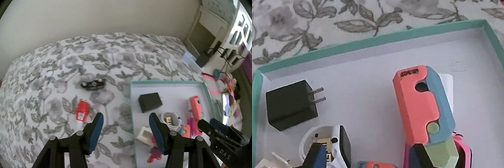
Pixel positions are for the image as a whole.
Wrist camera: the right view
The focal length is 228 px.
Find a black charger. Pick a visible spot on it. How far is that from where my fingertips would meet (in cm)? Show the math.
Where the fingertips would meet: pixel (366, 151), depth ≈ 12.9 cm
Black charger: pixel (291, 104), depth ≈ 23.4 cm
Ahead = object depth - fingertip depth = 23.4 - 12.9 = 10.5 cm
Right of the fingertips ≈ -8.0 cm
Down from the fingertips ≈ -2.0 cm
Total distance = √(ahead² + right² + down²) = √(10.5² + (-8.0)² + (-2.0)²) = 13.4 cm
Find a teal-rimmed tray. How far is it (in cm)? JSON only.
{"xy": [369, 47], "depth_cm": 26.2}
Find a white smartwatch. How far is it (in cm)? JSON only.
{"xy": [337, 150], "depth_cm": 18.5}
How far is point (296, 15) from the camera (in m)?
0.34
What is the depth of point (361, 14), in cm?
31.5
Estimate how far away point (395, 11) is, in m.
0.30
